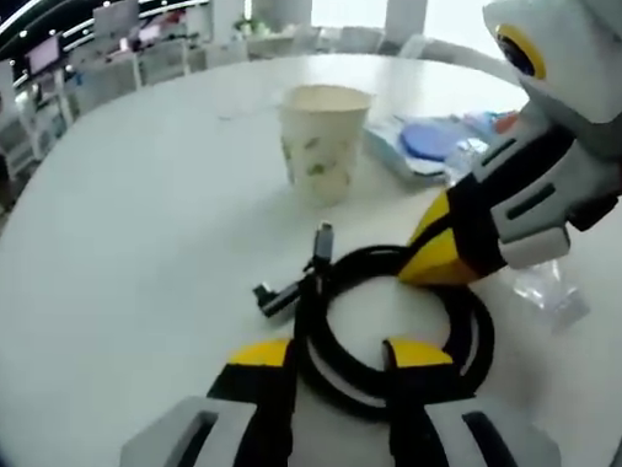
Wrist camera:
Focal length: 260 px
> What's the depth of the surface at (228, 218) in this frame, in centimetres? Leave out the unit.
19.3
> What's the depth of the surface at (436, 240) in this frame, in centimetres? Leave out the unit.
12.4
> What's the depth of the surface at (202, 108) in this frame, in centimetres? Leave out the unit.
39.5
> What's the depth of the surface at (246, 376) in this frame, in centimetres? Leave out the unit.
7.5
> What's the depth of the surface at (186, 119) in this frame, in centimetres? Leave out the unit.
36.1
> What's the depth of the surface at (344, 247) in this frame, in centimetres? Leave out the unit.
17.2
